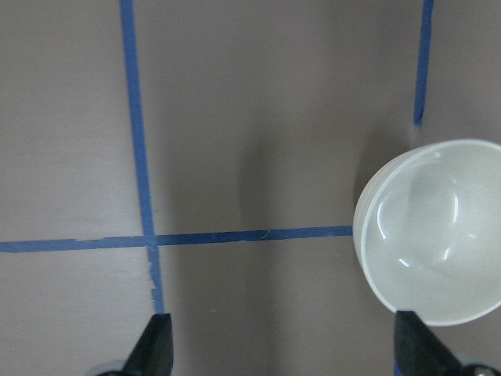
Could you work out the full three-part move from my fingertips to the bowl located at (427, 219)? Reply in plain English. Answer: To get to the bowl located at (427, 219): 15.2 centimeters right, 0.8 centimeters up and 18.7 centimeters forward.
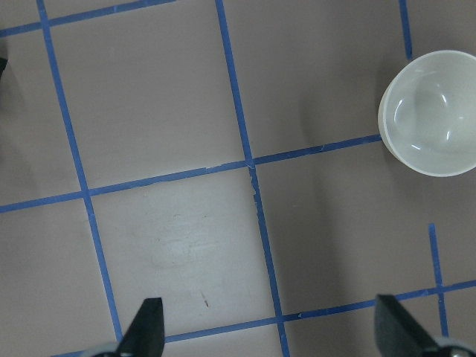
Could you work out the full three-part move from my fingertips to the bowl located at (427, 109)? Reply in plain English. Answer: To get to the bowl located at (427, 109): 24.6 centimeters right, 11.8 centimeters up and 33.8 centimeters forward.
